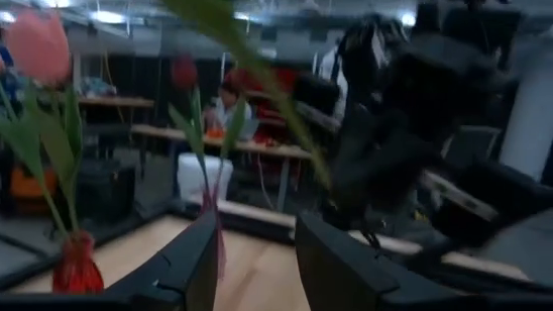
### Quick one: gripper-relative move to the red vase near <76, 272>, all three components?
17.7 cm to the left, 16.3 cm down, 19.3 cm forward

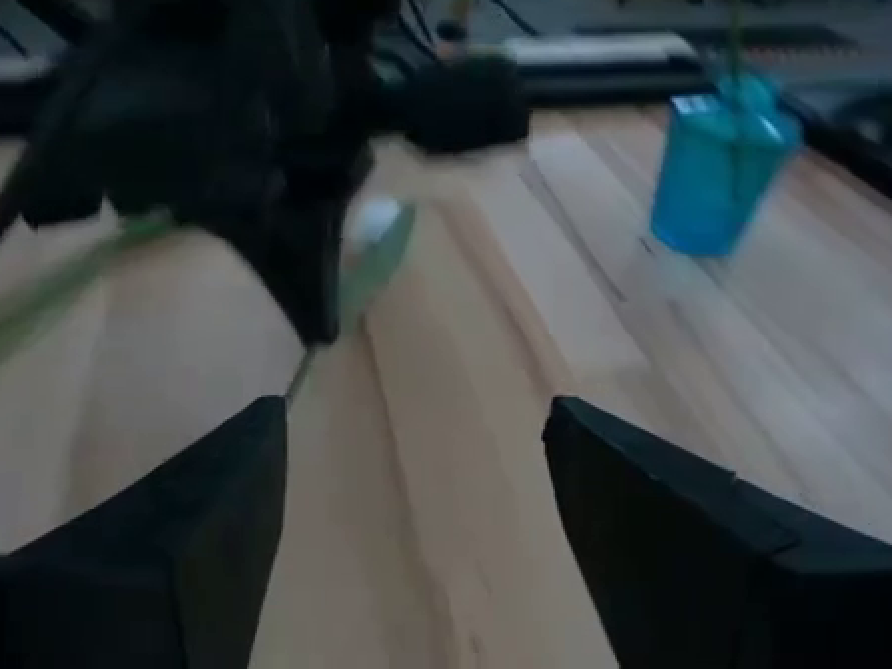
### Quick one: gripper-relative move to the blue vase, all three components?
19.2 cm to the right, 2.2 cm up, 27.2 cm forward

